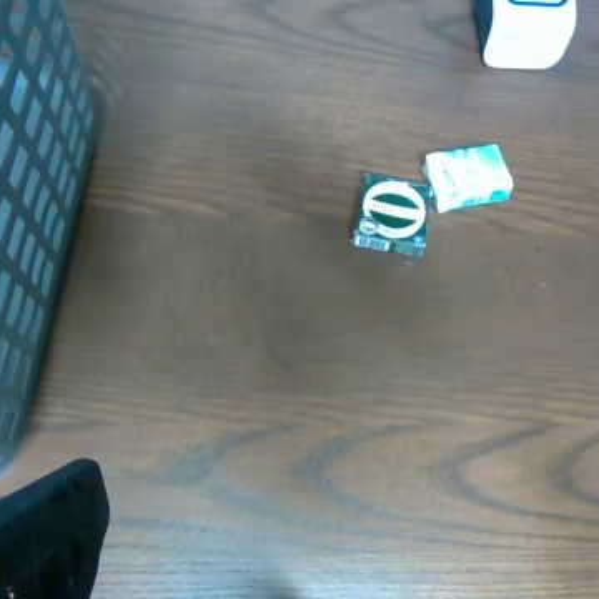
The depth of the teal-and-white box @ (x=468, y=175) is 0.493 meters.
With the gripper as reference, the teal-and-white box @ (x=468, y=175) sits to the right.
